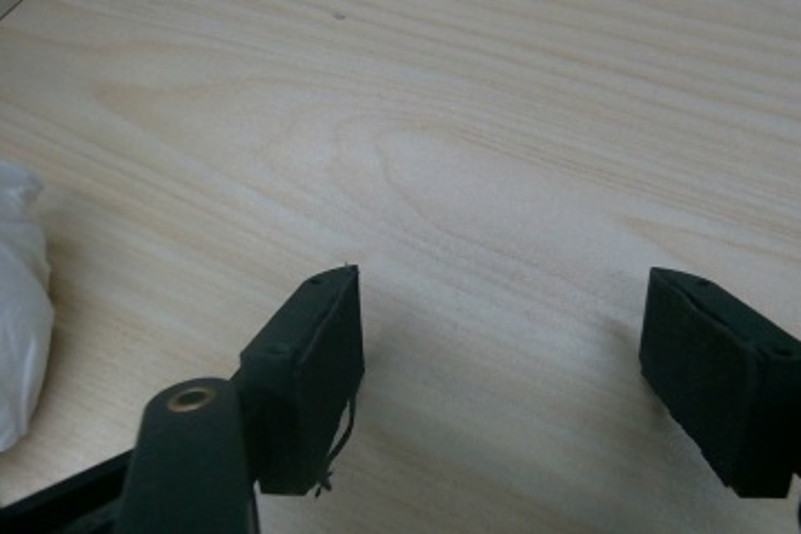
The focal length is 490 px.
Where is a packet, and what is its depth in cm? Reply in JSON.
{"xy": [12, 323], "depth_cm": 9.7}
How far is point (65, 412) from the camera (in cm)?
10.3
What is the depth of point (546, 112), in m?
0.14
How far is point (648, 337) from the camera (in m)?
0.09
